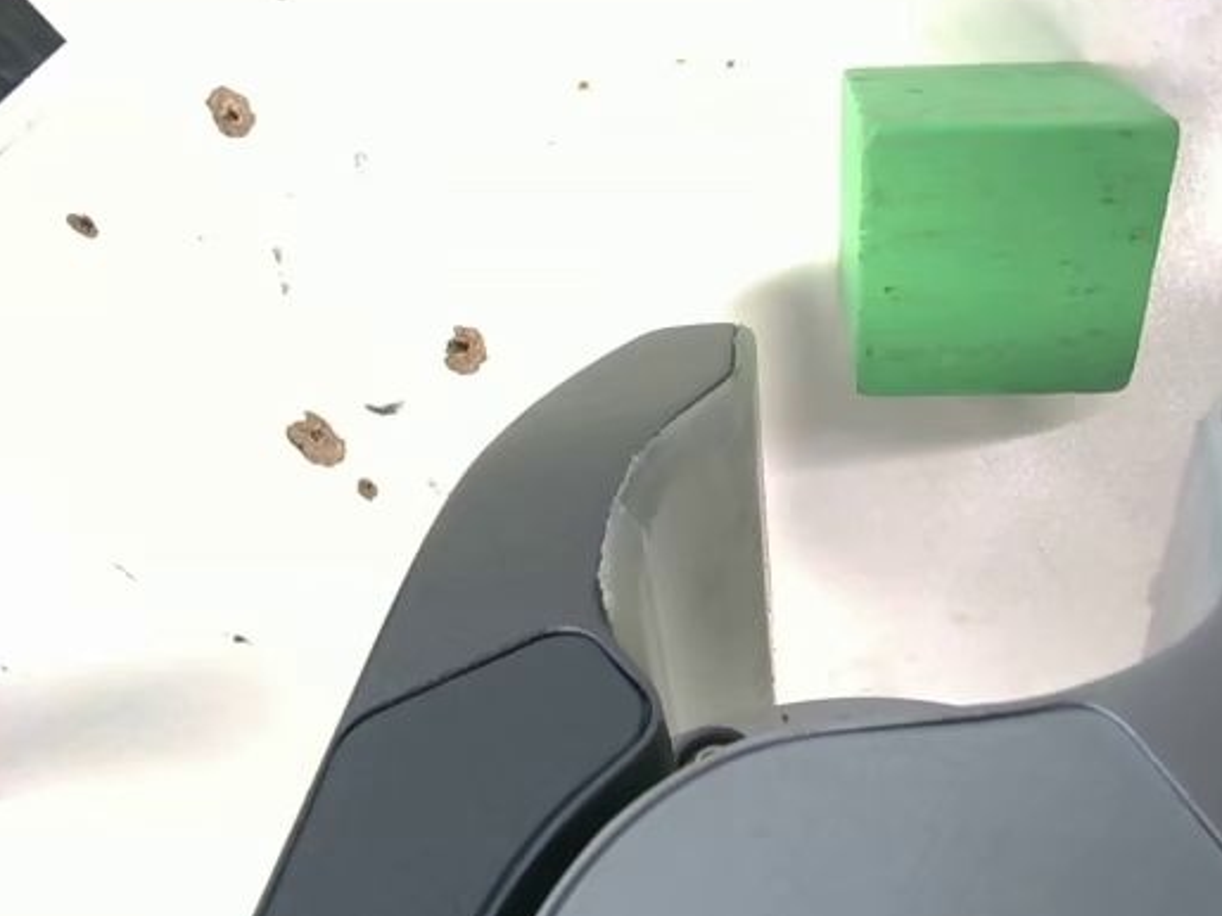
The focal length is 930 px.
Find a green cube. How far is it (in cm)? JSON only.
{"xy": [1002, 224], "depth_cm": 12.2}
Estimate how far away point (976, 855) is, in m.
0.052
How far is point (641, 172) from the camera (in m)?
0.159
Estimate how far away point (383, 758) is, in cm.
6.5
